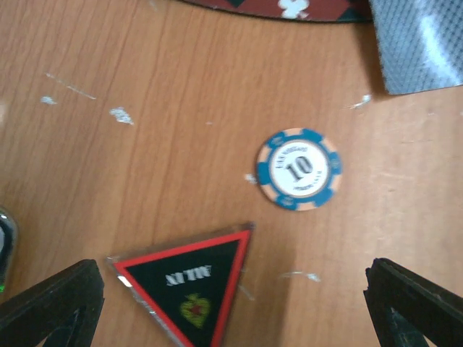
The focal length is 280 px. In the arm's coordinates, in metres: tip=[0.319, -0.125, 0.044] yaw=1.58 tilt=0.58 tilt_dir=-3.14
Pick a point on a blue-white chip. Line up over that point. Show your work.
Blue-white chip: at (299, 168)
Where the gripper would land: (233, 264)
Offset right in the picture ≈ 0.032 m
Offset up in the picture ≈ 0.044 m
Picture right, in the arm's axes = (cos(yaw), sin(yaw)) = (cos(1.58), sin(1.58)) = (-0.009, 1.000)
Picture up, in the arm's axes = (-sin(yaw), cos(yaw)) = (-1.000, -0.009)
Move = offset right × picture right + offset up × picture up = 0.032 × (-0.009, 1.000) + 0.044 × (-1.000, -0.009) = (-0.044, 0.032) m
Goal = tip + move = (0.319, -0.125) + (-0.044, 0.032) = (0.275, -0.093) m
Distance to move = √((-0.044)² + 0.032²) = 0.054 m
Lined up already (within 0.02 m)? 0.054 ≥ 0.02, so no
